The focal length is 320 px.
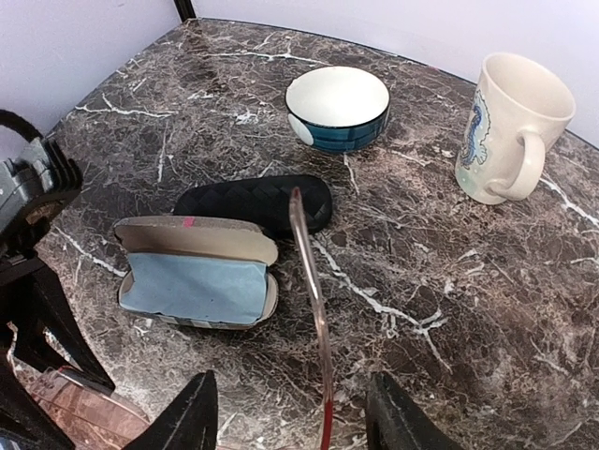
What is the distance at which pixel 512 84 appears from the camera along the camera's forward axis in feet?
0.764

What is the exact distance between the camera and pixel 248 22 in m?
0.582

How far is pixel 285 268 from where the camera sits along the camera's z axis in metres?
0.300

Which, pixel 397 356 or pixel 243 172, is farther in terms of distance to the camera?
pixel 243 172

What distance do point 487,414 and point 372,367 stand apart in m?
0.116

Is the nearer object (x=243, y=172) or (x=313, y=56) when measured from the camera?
(x=243, y=172)

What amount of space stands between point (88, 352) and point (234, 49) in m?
0.547

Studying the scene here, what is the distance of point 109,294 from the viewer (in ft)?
1.012

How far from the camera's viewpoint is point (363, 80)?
33.6 centimetres

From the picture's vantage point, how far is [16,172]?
85mm

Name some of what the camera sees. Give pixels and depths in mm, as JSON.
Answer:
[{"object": "bench", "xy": [450, 309], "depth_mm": 259}, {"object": "open case", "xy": [193, 286], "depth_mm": 287}]

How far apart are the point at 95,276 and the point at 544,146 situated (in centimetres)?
45.3

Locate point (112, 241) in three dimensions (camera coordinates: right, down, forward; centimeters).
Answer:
(-21.3, 1.9, 34.3)

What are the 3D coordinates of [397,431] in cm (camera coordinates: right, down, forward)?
(2.7, 5.2, 6.7)

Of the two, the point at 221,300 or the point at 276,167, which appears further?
the point at 276,167

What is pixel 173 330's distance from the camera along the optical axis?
282 millimetres

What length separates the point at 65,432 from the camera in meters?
0.102

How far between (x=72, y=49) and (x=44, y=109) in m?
0.139
